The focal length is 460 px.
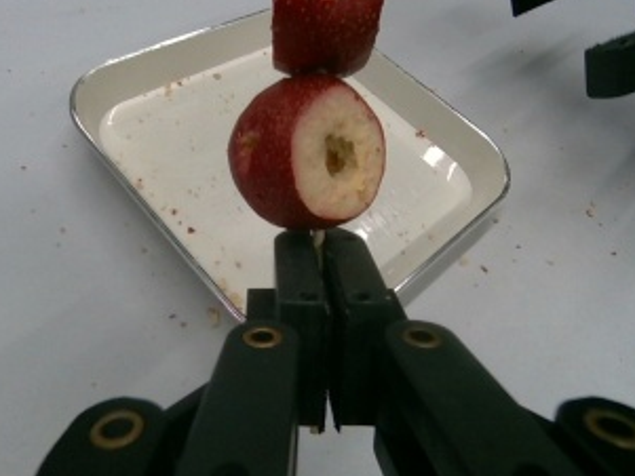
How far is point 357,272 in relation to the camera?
8.8cm

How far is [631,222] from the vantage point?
0.797ft

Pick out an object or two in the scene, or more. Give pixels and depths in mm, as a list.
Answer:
- thin skewer [317,239]: 101 mm

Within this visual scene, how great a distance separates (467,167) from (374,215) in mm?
60

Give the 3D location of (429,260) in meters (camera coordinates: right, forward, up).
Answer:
(0.040, 0.171, -0.008)

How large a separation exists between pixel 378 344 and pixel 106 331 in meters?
0.106

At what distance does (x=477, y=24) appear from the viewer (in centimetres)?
32.0

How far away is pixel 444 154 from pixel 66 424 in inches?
7.70

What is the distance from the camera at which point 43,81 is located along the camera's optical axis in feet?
0.641

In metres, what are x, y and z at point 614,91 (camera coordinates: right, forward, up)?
(0.118, 0.196, 0.059)

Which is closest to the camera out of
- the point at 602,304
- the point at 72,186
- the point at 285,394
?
the point at 285,394

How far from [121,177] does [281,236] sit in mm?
88

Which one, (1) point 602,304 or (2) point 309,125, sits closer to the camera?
(2) point 309,125

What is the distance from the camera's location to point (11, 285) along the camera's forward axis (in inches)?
5.65

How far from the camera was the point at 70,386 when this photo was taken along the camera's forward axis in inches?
5.22

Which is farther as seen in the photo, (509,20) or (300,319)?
(509,20)

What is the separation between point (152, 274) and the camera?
0.160 m

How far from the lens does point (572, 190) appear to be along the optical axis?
0.245 meters
